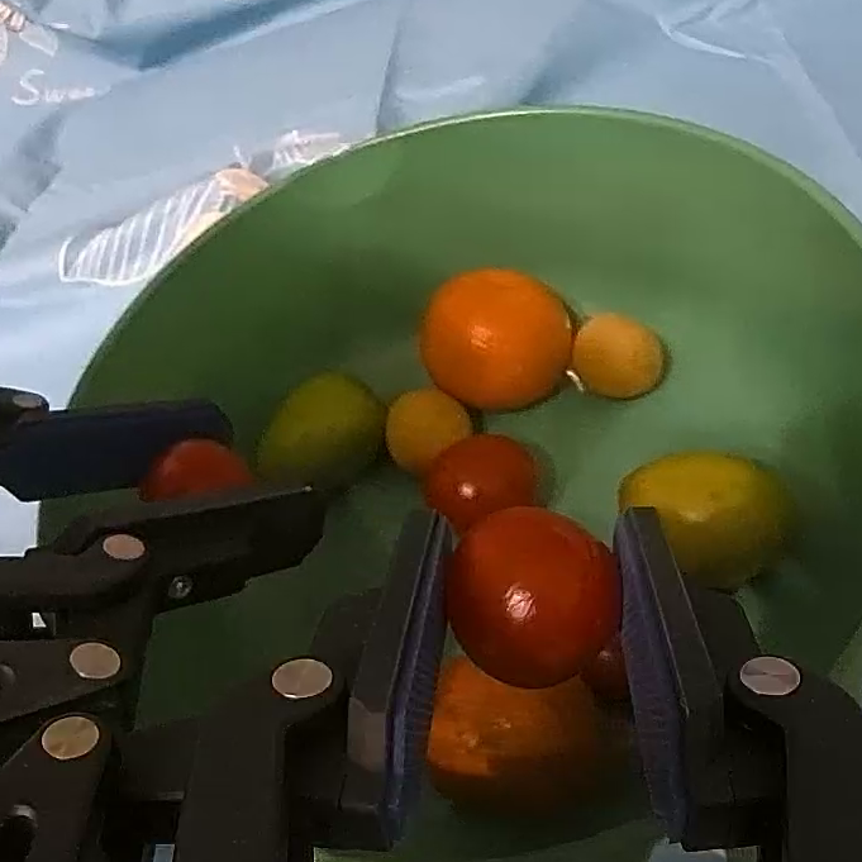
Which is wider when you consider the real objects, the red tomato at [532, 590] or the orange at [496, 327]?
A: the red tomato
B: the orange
B
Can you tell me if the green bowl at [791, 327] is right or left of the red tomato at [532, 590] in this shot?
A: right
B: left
A
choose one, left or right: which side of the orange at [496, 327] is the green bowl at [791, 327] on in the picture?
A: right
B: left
A
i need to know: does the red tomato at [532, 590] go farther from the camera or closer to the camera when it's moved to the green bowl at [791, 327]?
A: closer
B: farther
B
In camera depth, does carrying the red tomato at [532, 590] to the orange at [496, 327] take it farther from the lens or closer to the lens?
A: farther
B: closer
A
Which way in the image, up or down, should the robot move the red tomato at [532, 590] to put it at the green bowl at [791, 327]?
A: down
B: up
B
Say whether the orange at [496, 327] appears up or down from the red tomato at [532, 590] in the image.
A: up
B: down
A
